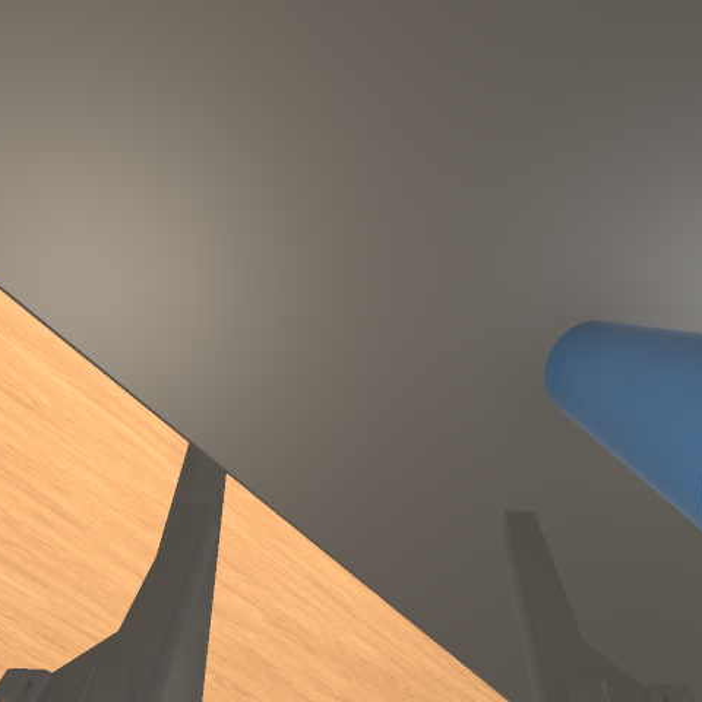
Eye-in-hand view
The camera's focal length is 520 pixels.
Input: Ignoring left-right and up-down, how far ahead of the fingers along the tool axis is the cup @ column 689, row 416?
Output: 4.4 centimetres
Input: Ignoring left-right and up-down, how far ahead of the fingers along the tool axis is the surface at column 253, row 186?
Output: 12.4 centimetres
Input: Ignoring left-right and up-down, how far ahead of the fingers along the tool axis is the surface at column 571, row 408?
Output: 10.2 centimetres
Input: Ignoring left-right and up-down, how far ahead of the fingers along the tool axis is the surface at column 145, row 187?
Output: 11.4 centimetres
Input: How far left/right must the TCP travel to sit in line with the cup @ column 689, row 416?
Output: 10.0 centimetres to the right
